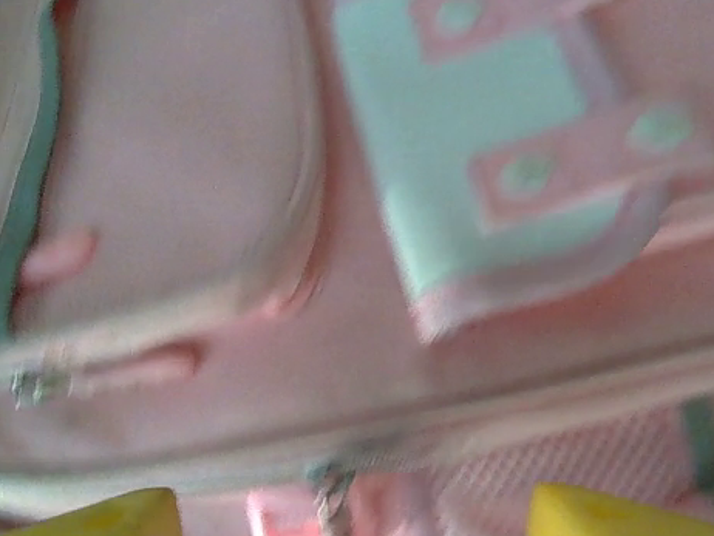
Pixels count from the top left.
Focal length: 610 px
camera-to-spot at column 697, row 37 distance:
6.2 in.
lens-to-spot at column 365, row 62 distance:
7.2 in.
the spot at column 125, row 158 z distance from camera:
7.3 in.
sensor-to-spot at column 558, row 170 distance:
5.9 in.
